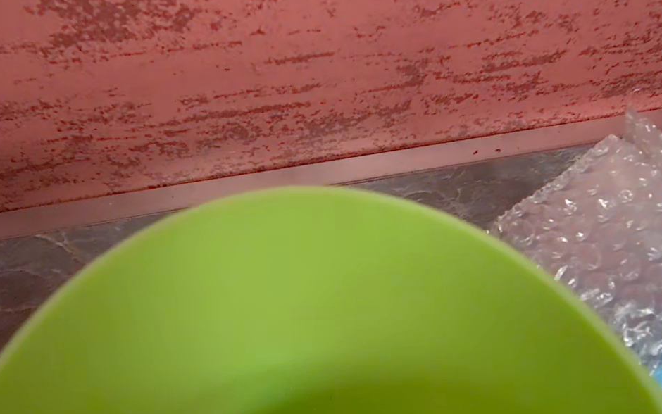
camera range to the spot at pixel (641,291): 6 inches
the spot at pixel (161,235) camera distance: 3 inches
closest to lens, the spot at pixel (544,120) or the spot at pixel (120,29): the spot at pixel (120,29)
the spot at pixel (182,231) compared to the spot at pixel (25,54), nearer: the spot at pixel (182,231)
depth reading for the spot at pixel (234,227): 3 inches
